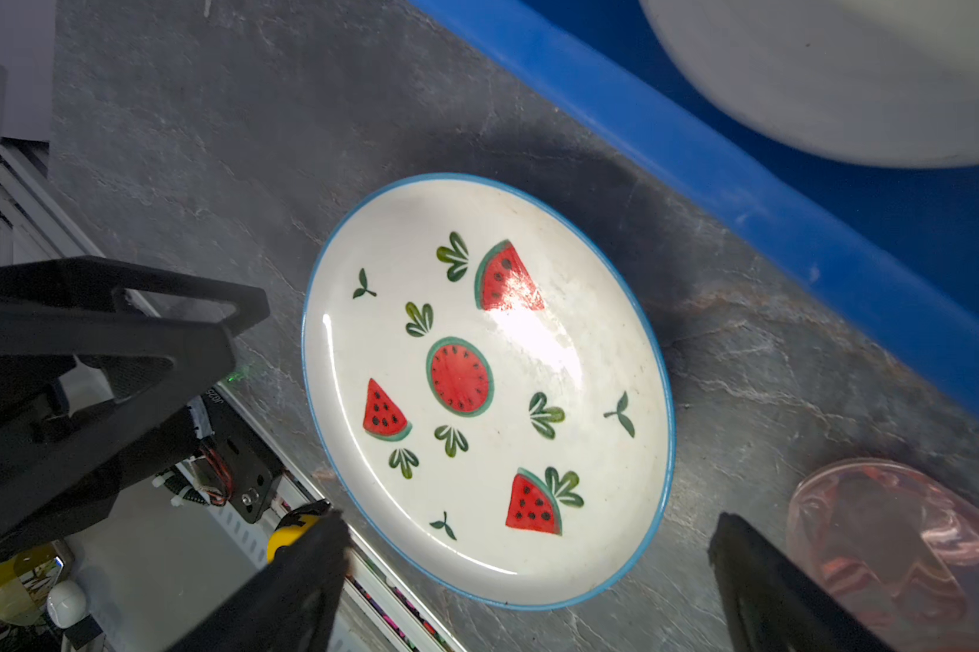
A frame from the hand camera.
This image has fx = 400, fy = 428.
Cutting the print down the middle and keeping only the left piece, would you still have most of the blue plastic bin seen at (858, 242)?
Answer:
No
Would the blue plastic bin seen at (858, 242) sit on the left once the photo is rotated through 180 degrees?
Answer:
Yes
